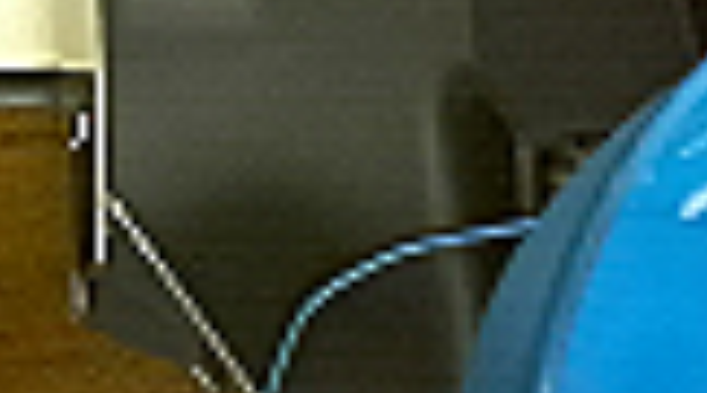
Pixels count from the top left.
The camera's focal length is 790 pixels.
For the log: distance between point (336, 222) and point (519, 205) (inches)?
3.9 in.
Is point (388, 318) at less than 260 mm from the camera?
No.
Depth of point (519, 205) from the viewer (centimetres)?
43.8 cm.
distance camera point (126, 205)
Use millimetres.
411 mm.
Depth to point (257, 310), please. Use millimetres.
420 mm.
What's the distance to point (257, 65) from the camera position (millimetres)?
442 mm.
